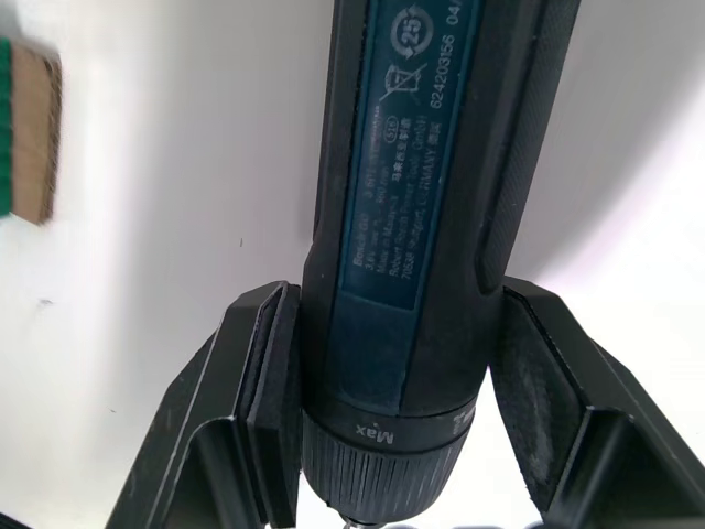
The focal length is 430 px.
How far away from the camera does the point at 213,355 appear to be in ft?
0.222

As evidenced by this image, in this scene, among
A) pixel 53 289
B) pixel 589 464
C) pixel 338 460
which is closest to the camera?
pixel 589 464

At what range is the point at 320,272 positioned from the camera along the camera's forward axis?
0.075 m

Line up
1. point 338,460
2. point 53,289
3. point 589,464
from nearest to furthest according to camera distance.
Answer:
point 589,464, point 338,460, point 53,289

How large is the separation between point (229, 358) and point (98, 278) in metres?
0.071

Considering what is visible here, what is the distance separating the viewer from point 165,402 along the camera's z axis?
62 mm

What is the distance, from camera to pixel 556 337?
6.8 centimetres

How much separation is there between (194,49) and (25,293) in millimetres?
90

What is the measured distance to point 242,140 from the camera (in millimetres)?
92

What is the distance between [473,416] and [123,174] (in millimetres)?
95

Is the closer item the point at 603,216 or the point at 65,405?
the point at 603,216

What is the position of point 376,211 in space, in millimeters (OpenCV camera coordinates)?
(3, -8, 66)

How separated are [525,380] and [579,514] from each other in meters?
0.020

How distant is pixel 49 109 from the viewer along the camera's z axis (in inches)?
3.80

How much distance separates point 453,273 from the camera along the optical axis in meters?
0.068

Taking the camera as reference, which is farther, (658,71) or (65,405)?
(65,405)

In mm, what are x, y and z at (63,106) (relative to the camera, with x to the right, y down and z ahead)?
(-66, -35, 96)

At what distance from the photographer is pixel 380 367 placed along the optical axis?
0.074 m

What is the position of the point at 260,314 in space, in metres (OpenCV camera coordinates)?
(-0.017, 0.009, 0.077)

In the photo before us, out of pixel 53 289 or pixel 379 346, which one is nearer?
pixel 379 346

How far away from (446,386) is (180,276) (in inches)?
2.83

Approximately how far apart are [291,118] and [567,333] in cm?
6.5

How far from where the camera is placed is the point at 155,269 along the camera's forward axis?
111 millimetres
